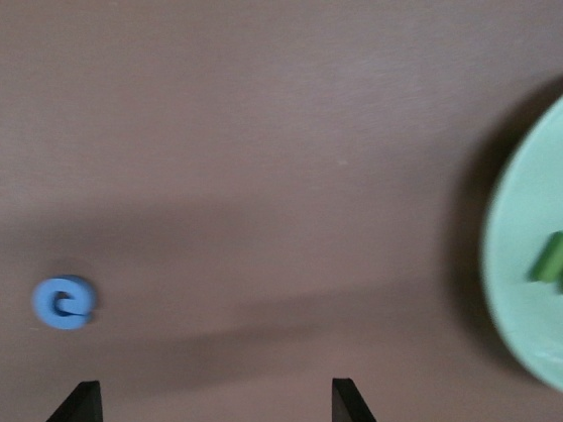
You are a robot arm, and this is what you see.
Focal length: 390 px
[request] Sideways and up-down adjustment to point the claw at the pale green plate at pixel <526, 209>?
[A] left 17.3 cm and up 7.2 cm [B] right 17.3 cm and up 7.2 cm [C] left 17.3 cm and down 7.2 cm [D] right 17.3 cm and down 7.2 cm
[reply] [B] right 17.3 cm and up 7.2 cm
[request] Measured only along the gripper's pointing direction, how far away from the fingertips is the pale green plate at pixel <526, 209>?
[A] 1.6 cm [B] 3.2 cm [C] 12.5 cm [D] 6.3 cm
[reply] [D] 6.3 cm
